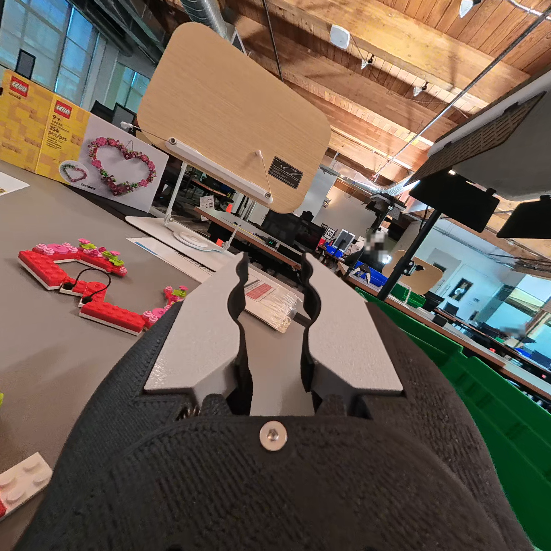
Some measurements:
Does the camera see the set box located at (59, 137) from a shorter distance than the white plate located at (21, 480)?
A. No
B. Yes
A
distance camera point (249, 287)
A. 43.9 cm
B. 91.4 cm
A
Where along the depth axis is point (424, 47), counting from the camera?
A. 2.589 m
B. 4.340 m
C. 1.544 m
A
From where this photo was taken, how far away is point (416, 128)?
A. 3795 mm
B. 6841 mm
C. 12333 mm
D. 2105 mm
A
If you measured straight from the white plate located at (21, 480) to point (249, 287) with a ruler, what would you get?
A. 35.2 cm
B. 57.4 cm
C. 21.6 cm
A
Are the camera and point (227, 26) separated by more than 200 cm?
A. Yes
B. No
A
